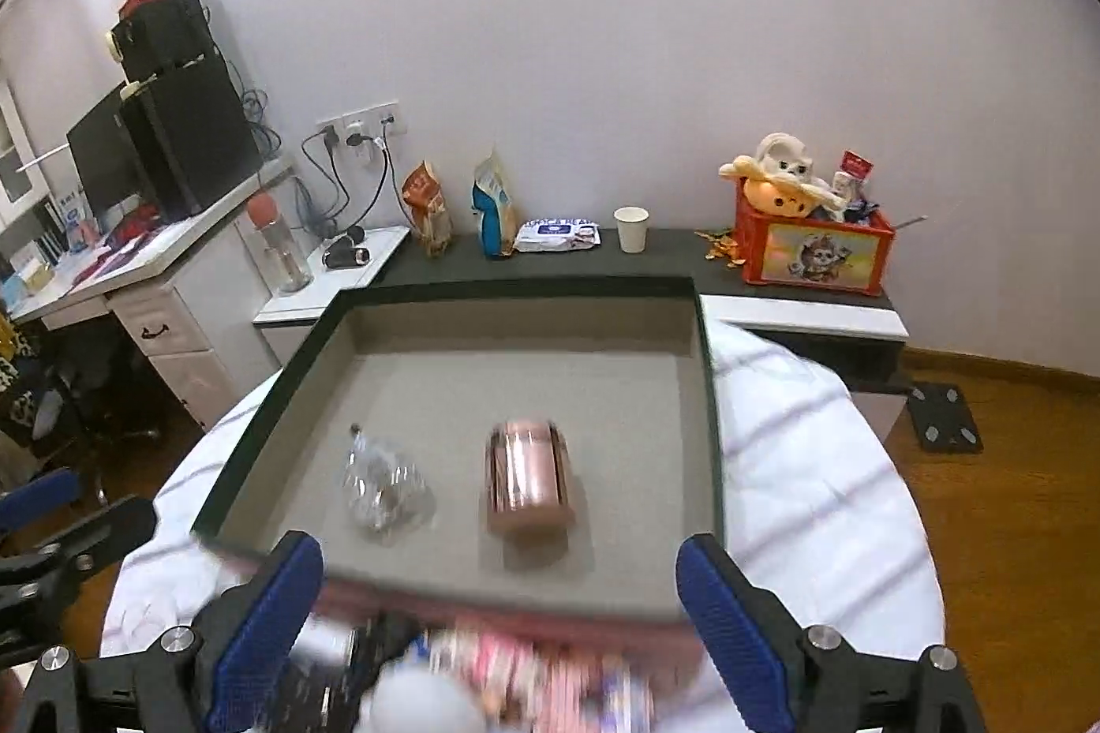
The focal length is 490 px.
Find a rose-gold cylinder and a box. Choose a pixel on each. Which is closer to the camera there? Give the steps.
Rose-gold cylinder: pixel (529, 467), depth ≈ 24.2 cm
Box: pixel (810, 253), depth ≈ 77.6 cm
Comparison: 24.2 < 77.6
Answer: rose-gold cylinder
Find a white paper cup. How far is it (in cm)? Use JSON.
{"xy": [630, 218], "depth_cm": 96.2}
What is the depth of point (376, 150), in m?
1.076
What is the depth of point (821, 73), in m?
0.670
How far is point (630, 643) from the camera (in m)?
0.185
